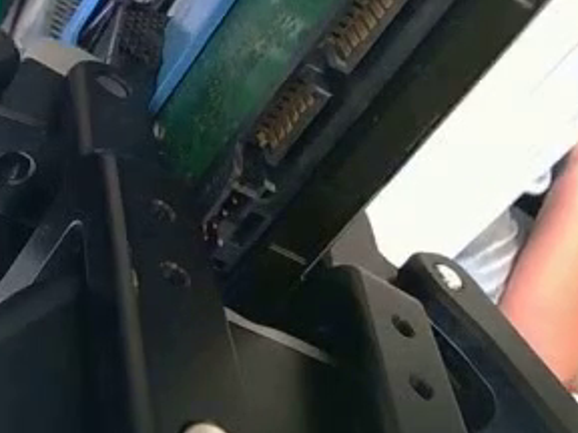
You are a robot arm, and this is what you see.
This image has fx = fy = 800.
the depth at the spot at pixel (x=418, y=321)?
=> 4.1 inches.
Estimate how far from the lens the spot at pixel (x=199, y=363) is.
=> 2.9 inches.
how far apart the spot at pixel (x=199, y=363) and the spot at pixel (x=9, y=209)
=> 1.8 inches.
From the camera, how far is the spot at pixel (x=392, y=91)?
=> 3.8 inches.
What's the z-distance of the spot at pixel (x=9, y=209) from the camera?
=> 4.2 inches.
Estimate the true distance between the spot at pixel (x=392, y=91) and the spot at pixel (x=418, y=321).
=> 1.1 inches.
